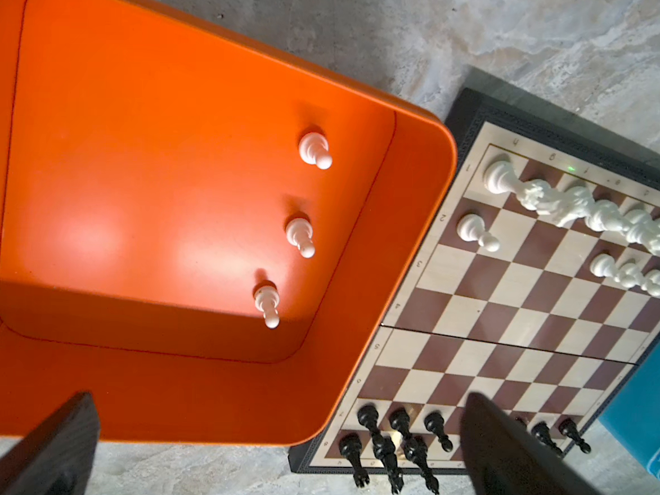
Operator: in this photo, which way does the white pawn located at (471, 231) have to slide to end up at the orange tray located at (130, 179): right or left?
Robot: left
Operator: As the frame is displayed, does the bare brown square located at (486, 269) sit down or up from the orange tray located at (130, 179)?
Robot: down
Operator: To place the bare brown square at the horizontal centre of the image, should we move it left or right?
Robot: left
